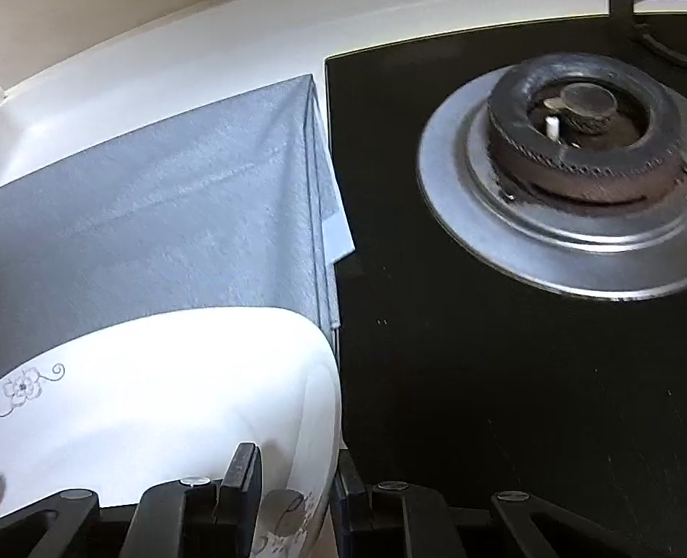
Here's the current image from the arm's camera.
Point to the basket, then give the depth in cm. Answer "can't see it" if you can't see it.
can't see it

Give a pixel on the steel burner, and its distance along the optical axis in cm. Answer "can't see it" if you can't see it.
(584,180), 25.7 cm

